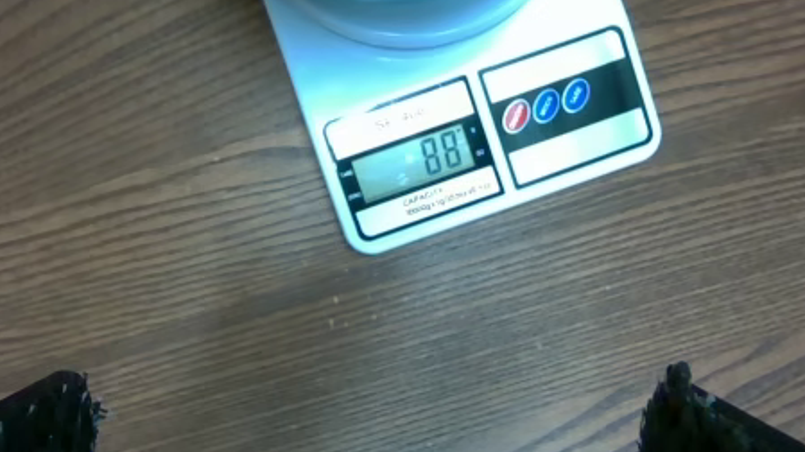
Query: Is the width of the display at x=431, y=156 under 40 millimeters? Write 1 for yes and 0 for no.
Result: 1
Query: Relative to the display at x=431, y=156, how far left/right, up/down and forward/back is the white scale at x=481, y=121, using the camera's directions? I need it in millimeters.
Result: 22 millimeters right, 16 millimeters up, 0 millimeters forward.
